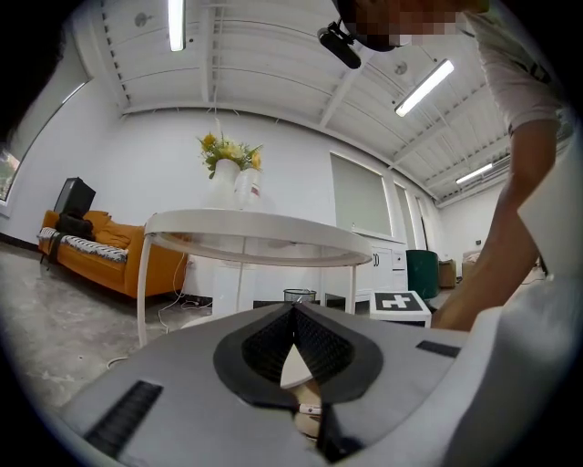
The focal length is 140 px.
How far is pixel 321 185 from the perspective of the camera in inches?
74.96

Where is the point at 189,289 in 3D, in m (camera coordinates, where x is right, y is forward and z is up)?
(-0.981, 1.087, -0.538)

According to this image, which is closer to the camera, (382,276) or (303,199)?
(382,276)

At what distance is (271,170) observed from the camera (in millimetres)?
1704

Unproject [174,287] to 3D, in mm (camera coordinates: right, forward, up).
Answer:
(-967, 882, -446)

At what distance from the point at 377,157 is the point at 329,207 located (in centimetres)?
196.7

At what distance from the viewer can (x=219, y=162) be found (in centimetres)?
35.5

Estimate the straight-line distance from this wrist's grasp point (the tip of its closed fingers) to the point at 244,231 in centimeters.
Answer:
8.0

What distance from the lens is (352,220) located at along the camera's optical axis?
2016 millimetres

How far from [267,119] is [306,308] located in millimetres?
2769

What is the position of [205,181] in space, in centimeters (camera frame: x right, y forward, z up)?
(-101.6, 139.7, 61.6)

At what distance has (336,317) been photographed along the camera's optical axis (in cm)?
7.5

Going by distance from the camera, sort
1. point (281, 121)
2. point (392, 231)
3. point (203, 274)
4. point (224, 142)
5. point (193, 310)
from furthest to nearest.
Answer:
point (392, 231)
point (281, 121)
point (203, 274)
point (193, 310)
point (224, 142)

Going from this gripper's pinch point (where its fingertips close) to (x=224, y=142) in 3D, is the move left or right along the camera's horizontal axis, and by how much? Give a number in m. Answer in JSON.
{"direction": "left", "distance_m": 0.218}

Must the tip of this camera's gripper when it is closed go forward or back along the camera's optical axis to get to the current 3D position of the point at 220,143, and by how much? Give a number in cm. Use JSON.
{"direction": "forward", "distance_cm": 24.4}

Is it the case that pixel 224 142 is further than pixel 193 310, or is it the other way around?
pixel 193 310

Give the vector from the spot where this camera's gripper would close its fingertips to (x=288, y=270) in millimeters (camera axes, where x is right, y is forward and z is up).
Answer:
(-51, 1338, -343)

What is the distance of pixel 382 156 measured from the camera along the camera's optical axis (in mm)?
2440

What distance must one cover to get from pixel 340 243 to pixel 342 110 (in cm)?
282.8

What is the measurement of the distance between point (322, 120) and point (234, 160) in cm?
237.4

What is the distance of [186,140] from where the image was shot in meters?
1.430

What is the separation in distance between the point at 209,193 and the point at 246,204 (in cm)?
92.3

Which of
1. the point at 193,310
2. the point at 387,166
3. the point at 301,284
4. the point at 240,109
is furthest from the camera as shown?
the point at 387,166

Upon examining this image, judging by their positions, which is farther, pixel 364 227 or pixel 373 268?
pixel 364 227

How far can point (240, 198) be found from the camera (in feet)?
3.934

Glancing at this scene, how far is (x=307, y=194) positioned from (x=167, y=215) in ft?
5.758

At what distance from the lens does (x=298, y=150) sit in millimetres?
1955
